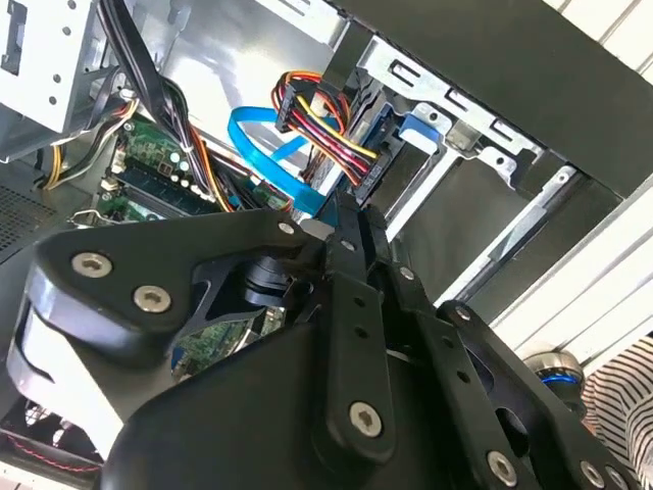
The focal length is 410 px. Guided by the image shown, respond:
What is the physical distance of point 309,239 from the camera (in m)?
0.12

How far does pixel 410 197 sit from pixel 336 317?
0.385 ft

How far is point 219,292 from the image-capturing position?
107 mm

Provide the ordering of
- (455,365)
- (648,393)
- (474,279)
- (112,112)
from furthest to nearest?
(648,393)
(112,112)
(474,279)
(455,365)

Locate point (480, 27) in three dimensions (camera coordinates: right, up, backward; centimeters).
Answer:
(5.3, 7.3, -13.6)

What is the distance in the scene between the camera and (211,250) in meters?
0.09

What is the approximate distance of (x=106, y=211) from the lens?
36.2 cm

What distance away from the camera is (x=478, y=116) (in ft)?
0.51

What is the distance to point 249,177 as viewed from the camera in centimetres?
29.7

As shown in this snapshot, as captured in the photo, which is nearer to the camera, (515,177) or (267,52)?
(515,177)

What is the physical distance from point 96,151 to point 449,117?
11.63 inches

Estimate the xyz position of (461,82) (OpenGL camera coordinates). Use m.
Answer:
(0.049, 0.058, -0.145)

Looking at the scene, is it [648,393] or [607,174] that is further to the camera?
[648,393]

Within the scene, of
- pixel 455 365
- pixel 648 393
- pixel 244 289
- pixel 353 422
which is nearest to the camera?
pixel 353 422

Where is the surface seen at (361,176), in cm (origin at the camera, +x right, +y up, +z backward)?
(1.7, 3.0, -18.2)

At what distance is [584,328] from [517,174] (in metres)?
0.33

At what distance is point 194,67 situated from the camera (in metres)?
0.32

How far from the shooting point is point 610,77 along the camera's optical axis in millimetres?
141

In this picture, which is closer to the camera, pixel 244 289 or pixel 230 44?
pixel 244 289

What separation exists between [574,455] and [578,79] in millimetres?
124

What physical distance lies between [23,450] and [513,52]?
418 millimetres

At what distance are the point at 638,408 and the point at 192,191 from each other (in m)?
0.71

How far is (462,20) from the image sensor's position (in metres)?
0.14
